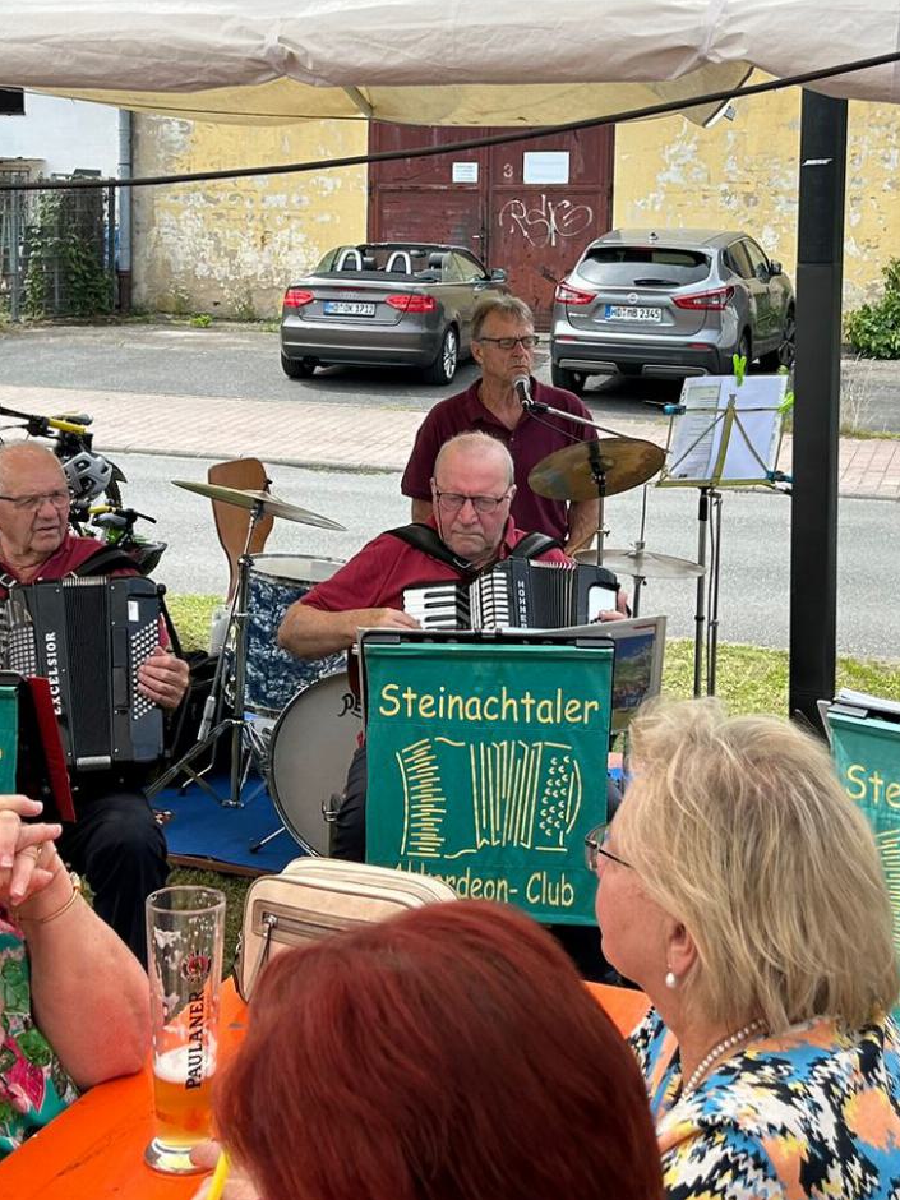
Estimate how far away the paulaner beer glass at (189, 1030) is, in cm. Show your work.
Edges: (186, 886), (184, 1173)
Physical span: about 35.8 cm
Span in pixels = sqrt((186 - 184)^2 + (1173 - 886)^2) = 287 px
Focal length: about 1780 px
Distance from the camera = focal length * physical span / span in pixels = 1780 * 35.8 / 287 = 222.0 cm
